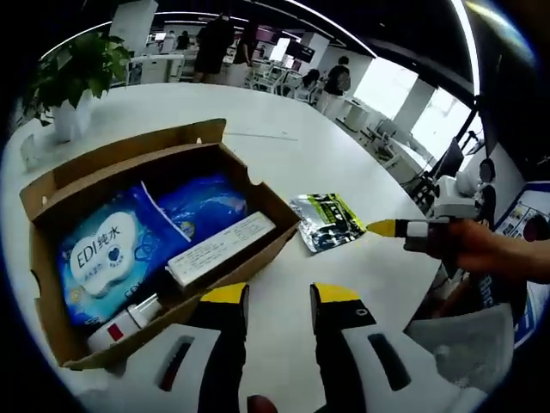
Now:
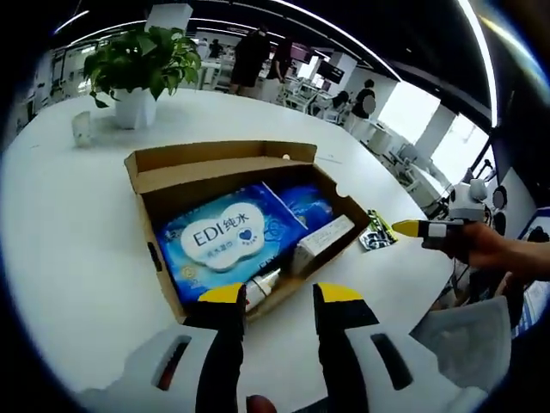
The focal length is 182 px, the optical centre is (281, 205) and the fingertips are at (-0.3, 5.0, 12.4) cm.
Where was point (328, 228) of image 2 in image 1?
[221, 237]
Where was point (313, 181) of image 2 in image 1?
[222, 168]
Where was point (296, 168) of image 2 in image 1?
[193, 153]
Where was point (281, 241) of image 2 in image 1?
[150, 261]
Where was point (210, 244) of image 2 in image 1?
[86, 266]
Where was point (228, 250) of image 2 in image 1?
[98, 274]
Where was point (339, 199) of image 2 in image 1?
[252, 188]
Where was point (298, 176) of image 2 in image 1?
[201, 164]
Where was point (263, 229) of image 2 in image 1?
[135, 245]
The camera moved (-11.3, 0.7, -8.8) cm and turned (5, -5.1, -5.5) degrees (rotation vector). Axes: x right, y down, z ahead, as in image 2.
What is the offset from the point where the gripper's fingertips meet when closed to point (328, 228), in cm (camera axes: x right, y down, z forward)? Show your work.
Same point in image 1: (221, 237)
Lens distortion: small
With the camera's turn undone = (221, 237) rotated by (-5, 5.1, 5.5) degrees = (234, 247)
Shift in x = 234 − 328 = -94 px
Pixels from centre = 234 − 281 = -47 px
Depth = (focal length × move right − pixels from centre × move ahead) / shift = (182 × (-11.3) − (-47) × (-8.8)) / (-94) = (-2056.6 − 413.6) / (-94) = -2470.2 / (-94) = 26.3 cm
Right of the camera ≈ 7.0 cm
Down from the camera ≈ 3.4 cm
From the fingertips = (right, down, depth) − fingertips = (7.0, 3.4, 26.3) − (-0.3, 5.0, 12.4) = (7.3, -1.6, 13.9) cm
If I closed now, would that point be between the fingertips? no
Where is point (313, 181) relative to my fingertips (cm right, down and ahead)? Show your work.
Same point in image 1: (222, 168)
Lens distortion: small
With the camera's turn undone = (222, 168) rotated by (-5, 5.1, 5.5) degrees = (243, 180)
Shift in x = 243 − 313 = -70 px
Pixels from centre = 243 − 281 = -38 px
Depth = (focal length × move right − pixels from centre × move ahead) / shift = (182 × (-11.3) − (-38) × (-8.8)) / (-70) = (-2056.6 − 334.4) / (-70) = -2391 / (-70) = 34.2 cm
Right of the camera = (x − centre x) × depth / focal length = (313 − 281) × 34.2 / 182 = 6.0 cm
Down from the camera = (y − centre y) × depth / focal length = (181 − 205) × 34.2 / 182 = -4.5 cm
From the fingertips = (right, down, depth) − fingertips = (6.0, -4.5, 34.2) − (-0.3, 5.0, 12.4) = (6.3, -9.5, 21.8) cm
If I closed now, would that point be between the fingertips? no
